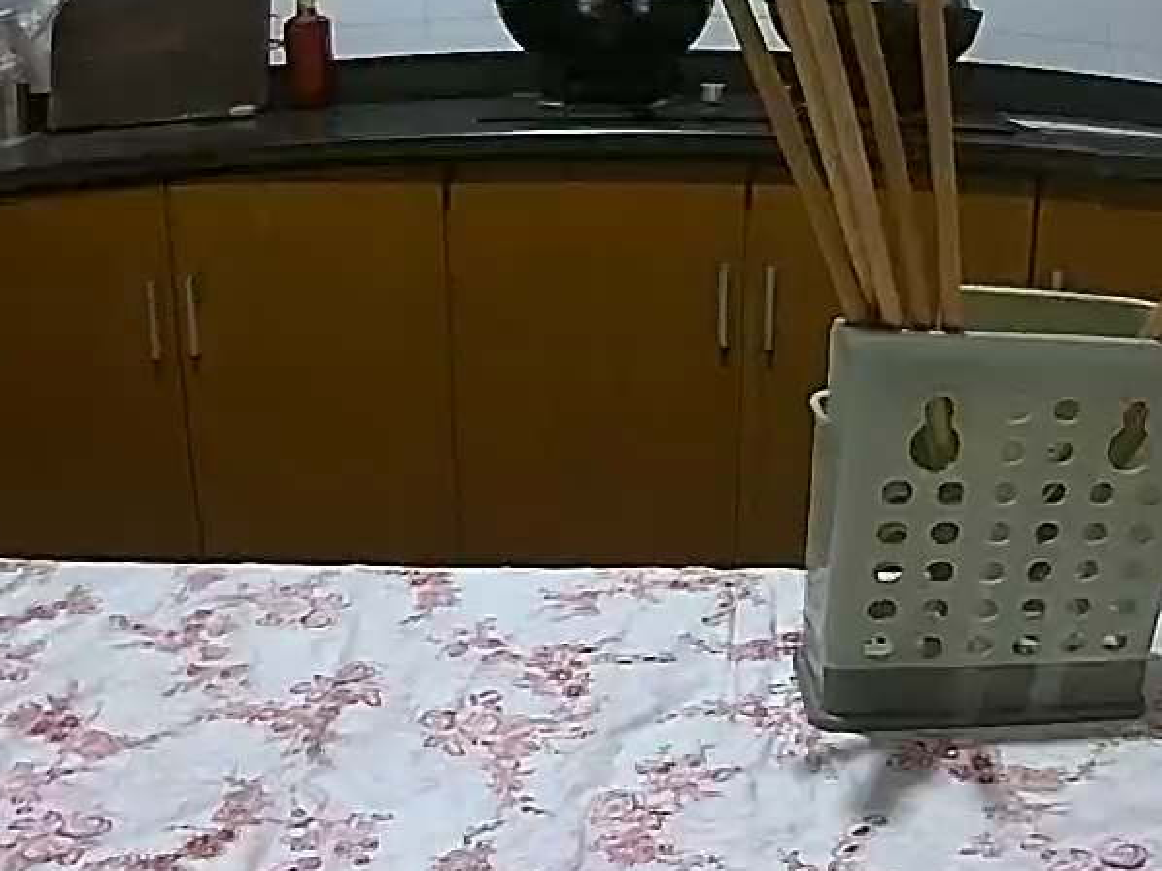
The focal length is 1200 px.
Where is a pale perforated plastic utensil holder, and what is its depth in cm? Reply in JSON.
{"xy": [1005, 479], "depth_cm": 38.2}
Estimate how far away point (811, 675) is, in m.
0.437
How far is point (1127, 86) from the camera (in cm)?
190.5
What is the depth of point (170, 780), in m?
0.384
